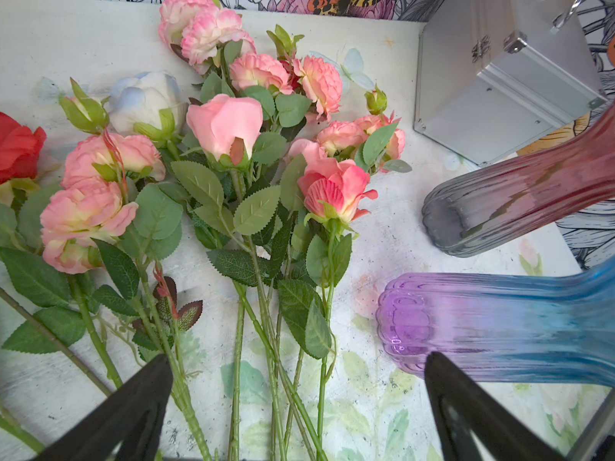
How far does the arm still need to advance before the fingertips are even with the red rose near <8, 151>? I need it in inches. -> About 5.2 inches along the axis.
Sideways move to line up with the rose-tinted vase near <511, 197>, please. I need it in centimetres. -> Roughly 23.1 centimetres to the right.
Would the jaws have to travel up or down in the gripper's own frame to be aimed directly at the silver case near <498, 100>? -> It's up in the gripper's frame.
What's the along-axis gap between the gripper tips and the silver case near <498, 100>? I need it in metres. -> That'd be 0.324 metres.
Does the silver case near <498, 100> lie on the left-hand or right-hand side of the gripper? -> Pretty sure it's right.
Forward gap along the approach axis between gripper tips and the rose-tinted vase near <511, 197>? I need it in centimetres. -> About 20.4 centimetres.
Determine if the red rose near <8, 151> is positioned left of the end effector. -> Yes.
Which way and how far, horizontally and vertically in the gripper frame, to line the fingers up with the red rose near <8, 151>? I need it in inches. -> The gripper should go 8.5 inches to the left and 1.8 inches up.
